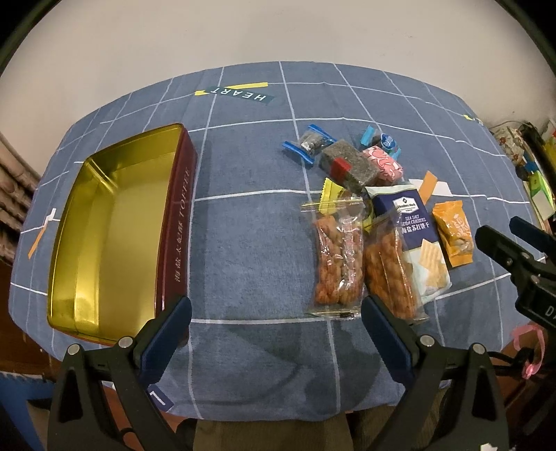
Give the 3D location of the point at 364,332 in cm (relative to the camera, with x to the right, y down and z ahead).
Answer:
(7.5, 8.4, 16.1)

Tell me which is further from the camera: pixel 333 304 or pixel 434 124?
pixel 434 124

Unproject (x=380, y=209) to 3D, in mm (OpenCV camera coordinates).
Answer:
(94, -24, 179)

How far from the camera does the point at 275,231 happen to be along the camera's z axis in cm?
20.1

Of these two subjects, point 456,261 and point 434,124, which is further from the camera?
point 434,124

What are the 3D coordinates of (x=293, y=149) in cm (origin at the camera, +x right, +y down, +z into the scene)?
(1.8, -9.7, 22.7)

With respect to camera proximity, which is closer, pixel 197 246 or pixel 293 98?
pixel 197 246

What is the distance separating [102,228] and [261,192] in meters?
0.21

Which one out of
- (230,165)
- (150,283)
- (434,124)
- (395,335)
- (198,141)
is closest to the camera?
(395,335)

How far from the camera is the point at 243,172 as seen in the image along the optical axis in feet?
0.76

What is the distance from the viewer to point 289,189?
0.22 metres

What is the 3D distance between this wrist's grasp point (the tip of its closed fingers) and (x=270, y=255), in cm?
6.4

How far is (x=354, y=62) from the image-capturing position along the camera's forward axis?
0.35m

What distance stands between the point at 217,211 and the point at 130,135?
0.26m

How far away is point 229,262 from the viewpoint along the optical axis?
0.19m

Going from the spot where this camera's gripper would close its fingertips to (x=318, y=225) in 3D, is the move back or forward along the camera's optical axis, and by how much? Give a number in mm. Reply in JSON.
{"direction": "forward", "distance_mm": 43}

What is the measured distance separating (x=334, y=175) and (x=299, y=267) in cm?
10.7

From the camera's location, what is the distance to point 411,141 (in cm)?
25.5

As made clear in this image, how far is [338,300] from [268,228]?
92 mm

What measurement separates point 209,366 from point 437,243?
23.6cm

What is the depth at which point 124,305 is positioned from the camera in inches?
6.93

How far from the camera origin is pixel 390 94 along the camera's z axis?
31.3 centimetres

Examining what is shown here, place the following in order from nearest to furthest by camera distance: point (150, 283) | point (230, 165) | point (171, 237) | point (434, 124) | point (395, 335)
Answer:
point (395, 335) < point (171, 237) < point (150, 283) < point (230, 165) < point (434, 124)

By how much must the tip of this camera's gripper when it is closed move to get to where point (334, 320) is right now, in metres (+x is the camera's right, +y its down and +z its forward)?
(0.049, 0.037, 0.036)

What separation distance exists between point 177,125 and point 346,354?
0.952ft

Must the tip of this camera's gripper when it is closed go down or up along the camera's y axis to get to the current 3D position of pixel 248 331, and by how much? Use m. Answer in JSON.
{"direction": "down", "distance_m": 0.045}

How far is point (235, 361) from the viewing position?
154 mm
